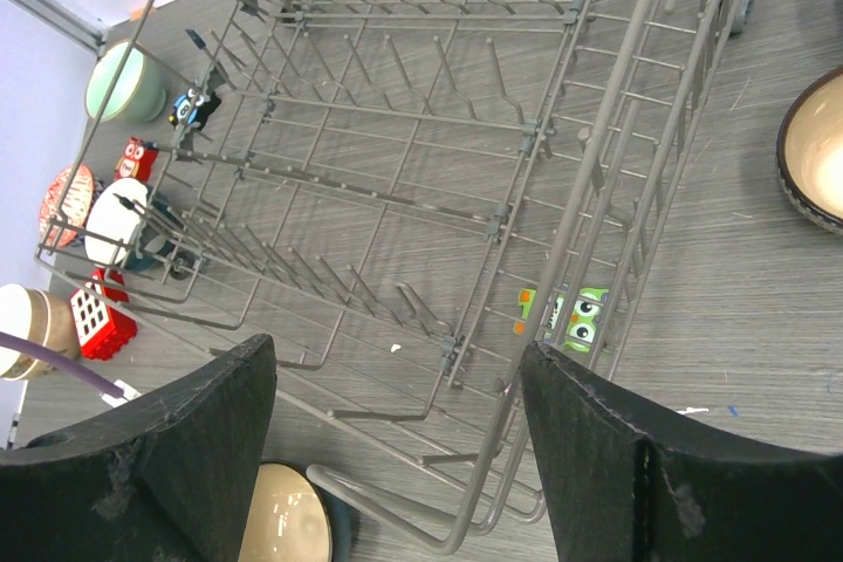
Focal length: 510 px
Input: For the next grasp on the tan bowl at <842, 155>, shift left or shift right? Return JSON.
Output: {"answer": "right"}
